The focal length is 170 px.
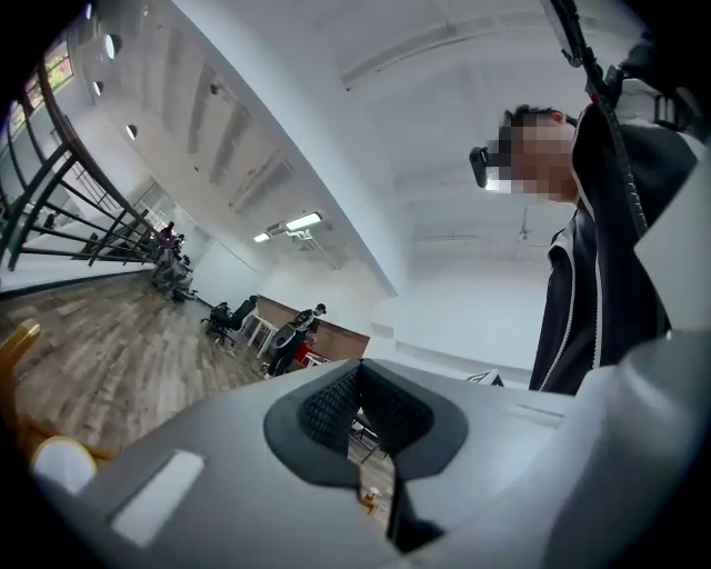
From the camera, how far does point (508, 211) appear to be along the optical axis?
176.0cm

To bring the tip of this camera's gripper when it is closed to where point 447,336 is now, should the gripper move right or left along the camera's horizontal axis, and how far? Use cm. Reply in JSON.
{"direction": "right", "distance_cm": 121.2}

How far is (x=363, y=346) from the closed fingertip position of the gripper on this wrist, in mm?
2814

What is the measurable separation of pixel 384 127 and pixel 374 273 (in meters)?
1.994

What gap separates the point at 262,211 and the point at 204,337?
3.814 meters

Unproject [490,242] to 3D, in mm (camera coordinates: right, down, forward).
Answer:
(1994, -536, 2094)

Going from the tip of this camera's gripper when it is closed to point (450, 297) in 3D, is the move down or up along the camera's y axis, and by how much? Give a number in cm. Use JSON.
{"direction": "down", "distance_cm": 22.9}

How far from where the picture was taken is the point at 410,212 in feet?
8.513

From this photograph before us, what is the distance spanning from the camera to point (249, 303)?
3351 millimetres

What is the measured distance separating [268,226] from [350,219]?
4603 mm

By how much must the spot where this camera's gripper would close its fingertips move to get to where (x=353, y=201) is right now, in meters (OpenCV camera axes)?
(-0.044, -0.858, 1.548)

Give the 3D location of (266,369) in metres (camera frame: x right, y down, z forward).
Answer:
(-1.692, 1.693, 2.661)

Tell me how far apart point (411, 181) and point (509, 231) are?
1.605m

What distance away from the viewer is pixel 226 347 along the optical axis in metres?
2.594

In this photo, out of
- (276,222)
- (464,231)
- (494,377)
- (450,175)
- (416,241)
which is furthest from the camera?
(276,222)

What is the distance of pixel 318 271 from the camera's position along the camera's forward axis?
4584mm

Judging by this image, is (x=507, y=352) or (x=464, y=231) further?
(x=464, y=231)

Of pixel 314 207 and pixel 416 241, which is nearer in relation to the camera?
pixel 416 241

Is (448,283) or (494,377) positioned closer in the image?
(494,377)

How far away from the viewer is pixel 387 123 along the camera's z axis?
166.6 cm

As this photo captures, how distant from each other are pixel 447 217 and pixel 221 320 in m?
4.705

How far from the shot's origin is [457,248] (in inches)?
99.01

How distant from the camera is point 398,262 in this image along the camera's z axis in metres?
2.492

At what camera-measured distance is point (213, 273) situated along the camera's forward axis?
449.0cm

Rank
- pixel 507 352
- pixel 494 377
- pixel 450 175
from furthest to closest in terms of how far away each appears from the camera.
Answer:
pixel 450 175, pixel 507 352, pixel 494 377

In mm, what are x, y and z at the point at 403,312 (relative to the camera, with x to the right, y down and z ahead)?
(712, 525, 2481)

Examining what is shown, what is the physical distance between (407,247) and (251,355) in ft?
12.602
